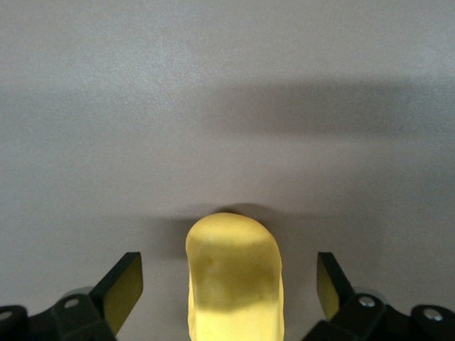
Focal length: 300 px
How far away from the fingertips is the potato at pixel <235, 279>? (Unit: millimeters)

About 14 millimeters straight-line.

